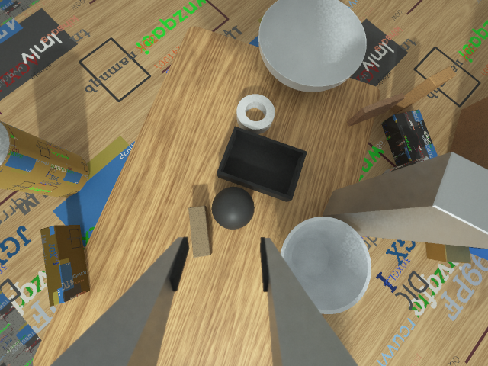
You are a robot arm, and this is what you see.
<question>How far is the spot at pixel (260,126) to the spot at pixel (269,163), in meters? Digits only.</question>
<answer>0.056</answer>
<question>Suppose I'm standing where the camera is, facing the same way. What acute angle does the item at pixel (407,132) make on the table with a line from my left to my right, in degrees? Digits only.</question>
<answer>77</answer>
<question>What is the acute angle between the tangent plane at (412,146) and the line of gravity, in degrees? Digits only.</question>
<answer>90</answer>
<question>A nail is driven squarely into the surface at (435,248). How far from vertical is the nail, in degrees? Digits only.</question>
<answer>90</answer>
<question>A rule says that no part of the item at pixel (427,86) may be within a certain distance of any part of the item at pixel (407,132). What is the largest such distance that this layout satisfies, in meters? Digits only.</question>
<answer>0.010</answer>
